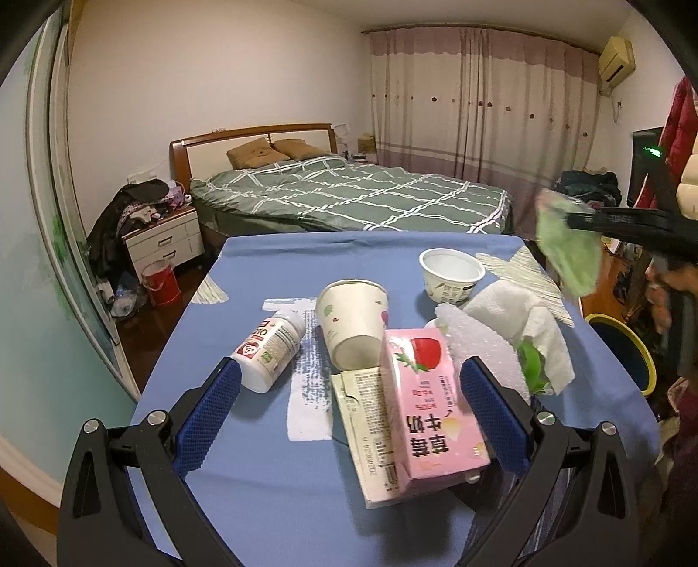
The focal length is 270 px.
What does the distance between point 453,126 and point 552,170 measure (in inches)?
49.21

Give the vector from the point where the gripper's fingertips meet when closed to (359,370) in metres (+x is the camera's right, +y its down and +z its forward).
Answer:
(0.012, 0.038, 0.097)

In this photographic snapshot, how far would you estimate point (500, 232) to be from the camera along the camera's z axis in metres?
1.222

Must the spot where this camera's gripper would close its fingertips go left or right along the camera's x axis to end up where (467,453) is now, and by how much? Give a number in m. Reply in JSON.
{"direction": "right", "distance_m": 0.070}

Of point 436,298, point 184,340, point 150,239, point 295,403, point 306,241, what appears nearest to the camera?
point 295,403

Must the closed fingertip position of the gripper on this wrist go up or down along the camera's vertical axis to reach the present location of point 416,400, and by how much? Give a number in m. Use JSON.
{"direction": "down", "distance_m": 0.036}

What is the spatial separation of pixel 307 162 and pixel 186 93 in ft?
4.300

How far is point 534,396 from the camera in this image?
0.217 meters

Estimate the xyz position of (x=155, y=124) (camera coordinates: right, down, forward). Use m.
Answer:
(-1.502, -1.285, 1.419)

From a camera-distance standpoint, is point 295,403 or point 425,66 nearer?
point 295,403

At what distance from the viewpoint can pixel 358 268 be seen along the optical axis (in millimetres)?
427

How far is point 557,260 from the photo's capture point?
22.6cm

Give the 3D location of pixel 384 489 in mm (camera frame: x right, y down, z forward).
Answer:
(25, 131, 136)

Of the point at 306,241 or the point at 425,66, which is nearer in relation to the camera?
the point at 306,241

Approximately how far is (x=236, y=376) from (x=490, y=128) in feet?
10.742

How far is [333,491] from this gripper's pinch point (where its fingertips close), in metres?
0.123

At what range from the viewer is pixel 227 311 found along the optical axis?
33.7cm

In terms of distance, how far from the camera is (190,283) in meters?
1.740

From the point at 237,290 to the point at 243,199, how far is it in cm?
128.8

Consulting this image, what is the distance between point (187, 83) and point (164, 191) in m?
1.019

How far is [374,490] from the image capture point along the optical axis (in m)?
0.137

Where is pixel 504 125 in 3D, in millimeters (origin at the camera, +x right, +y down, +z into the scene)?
(1743, -1777, 2152)

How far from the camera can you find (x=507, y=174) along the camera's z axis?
238.3 centimetres

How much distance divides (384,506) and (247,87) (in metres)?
2.838

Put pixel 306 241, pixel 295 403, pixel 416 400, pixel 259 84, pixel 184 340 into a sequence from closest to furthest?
pixel 416 400 → pixel 295 403 → pixel 184 340 → pixel 306 241 → pixel 259 84

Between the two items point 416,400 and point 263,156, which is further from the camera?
point 263,156

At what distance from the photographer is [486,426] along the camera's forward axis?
0.080 metres
